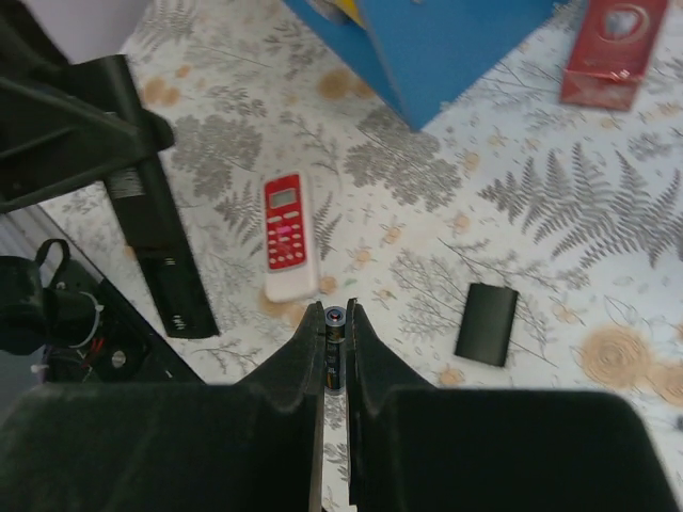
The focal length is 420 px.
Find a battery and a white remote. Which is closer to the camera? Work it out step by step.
Battery: at (335, 315), depth: about 13.0 cm
White remote: at (292, 277), depth: about 39.7 cm
Comparison: 13.0 < 39.7
Answer: battery
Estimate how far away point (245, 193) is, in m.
0.462
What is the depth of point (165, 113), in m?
0.546
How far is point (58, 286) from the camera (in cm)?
52.6
